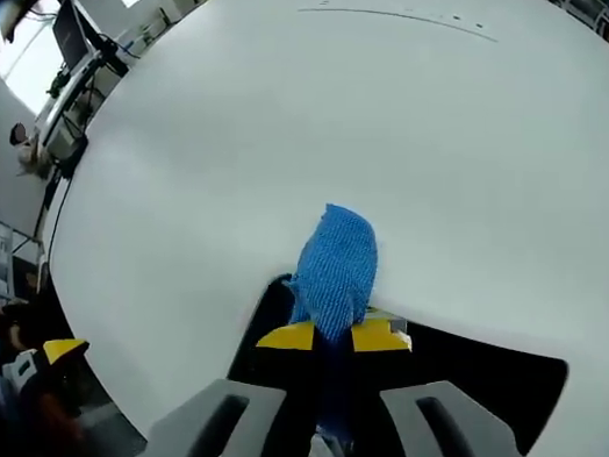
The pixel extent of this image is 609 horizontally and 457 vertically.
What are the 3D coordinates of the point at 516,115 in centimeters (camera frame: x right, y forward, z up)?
(19.6, 14.4, 10.2)

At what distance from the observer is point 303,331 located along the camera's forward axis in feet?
0.311

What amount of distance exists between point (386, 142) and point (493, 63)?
0.643 feet

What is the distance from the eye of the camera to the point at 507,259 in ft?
0.394

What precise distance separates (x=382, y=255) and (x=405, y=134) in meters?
0.095

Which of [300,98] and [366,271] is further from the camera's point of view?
[300,98]

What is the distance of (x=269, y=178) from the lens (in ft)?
0.599

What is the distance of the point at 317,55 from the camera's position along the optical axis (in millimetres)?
221

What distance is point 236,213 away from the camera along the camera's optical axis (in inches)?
7.10

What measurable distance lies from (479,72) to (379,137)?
156 mm

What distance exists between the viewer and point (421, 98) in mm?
173

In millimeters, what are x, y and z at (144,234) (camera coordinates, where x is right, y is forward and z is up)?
(-156, 202, -8)

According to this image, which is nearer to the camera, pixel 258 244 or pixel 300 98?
pixel 258 244

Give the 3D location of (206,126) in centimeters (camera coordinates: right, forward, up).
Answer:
(-10.4, 22.4, 10.4)

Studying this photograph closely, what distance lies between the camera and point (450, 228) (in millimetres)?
138

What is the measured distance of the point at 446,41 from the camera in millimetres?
191

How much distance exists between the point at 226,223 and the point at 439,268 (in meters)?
0.152

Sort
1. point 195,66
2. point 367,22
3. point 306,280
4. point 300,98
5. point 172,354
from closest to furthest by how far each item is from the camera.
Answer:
point 306,280 < point 172,354 < point 300,98 < point 367,22 < point 195,66

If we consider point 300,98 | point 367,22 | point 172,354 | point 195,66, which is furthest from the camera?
point 195,66

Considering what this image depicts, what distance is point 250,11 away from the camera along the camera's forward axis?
32.9 centimetres

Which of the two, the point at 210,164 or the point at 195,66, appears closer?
the point at 210,164

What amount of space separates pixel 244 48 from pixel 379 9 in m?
0.207

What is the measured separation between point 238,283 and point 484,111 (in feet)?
0.811
